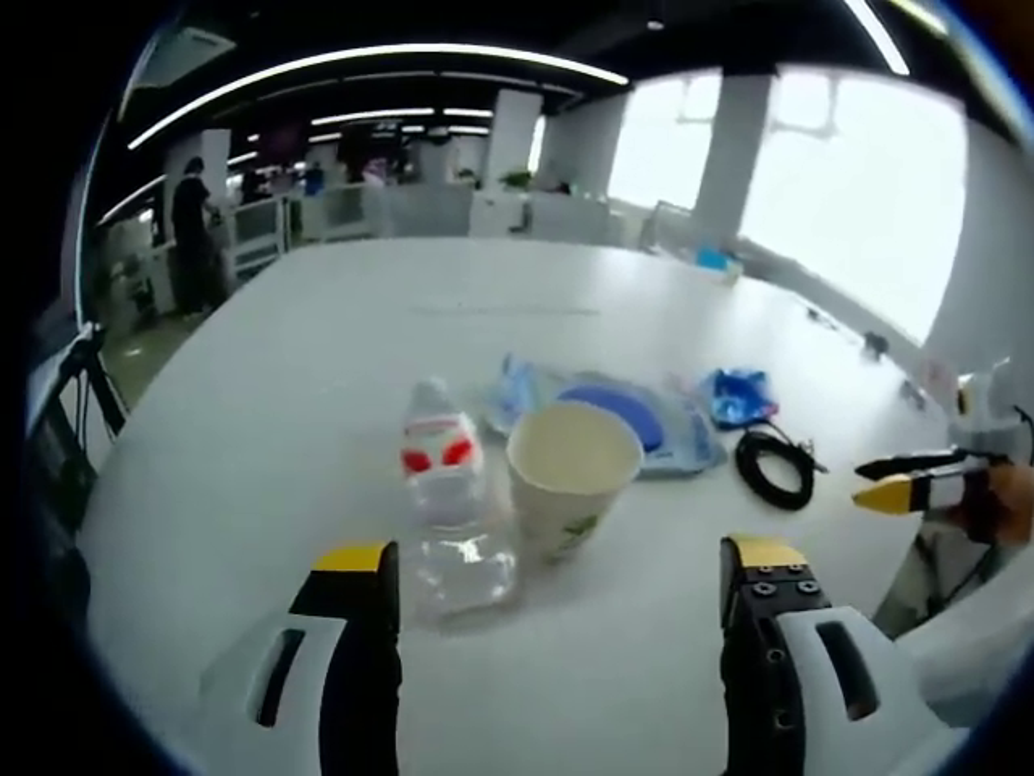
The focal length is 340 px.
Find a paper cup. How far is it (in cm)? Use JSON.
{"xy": [572, 453], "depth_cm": 20.1}
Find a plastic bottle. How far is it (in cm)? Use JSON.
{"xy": [464, 553], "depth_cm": 19.5}
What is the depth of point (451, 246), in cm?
82.8
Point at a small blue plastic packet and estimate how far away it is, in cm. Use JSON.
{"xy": [676, 432], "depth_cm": 31.4}
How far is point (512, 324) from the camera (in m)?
0.47
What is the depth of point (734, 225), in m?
2.29
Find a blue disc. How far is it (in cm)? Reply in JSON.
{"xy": [584, 392], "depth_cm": 33.7}
